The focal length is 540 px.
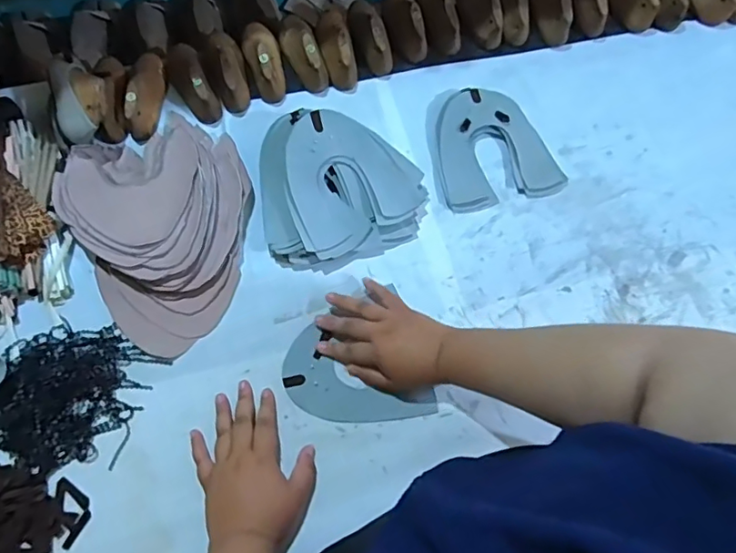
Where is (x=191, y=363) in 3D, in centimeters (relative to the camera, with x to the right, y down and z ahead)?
(-20.9, 10.3, 62.6)

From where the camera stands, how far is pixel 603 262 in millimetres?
712

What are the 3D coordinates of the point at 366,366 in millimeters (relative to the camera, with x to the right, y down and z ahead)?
(-4, 102, 621)

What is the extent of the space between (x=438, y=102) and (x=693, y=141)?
0.366 metres

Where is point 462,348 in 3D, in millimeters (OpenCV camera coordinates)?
(95, 73, 564)

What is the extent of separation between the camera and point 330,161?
67.7cm

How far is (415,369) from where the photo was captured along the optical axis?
59.2 cm

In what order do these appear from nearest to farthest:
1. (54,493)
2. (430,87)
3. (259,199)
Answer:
(54,493) → (259,199) → (430,87)

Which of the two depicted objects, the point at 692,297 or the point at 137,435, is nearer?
the point at 137,435

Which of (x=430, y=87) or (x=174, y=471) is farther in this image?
(x=430, y=87)

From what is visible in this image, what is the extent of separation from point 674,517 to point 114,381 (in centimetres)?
56.0

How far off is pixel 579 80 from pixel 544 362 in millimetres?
499

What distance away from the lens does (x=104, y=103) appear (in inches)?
25.27

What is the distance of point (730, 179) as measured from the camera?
77.3 centimetres

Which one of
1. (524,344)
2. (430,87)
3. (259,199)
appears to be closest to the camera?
(524,344)

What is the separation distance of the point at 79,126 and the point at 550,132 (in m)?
0.629

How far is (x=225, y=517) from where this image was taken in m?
0.533

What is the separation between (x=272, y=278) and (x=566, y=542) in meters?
0.476

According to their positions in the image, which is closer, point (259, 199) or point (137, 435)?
point (137, 435)

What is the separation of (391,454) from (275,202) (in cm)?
32.6

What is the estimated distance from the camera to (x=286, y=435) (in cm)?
61.1

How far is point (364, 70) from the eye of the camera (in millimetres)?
774

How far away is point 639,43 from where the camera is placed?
2.737 ft
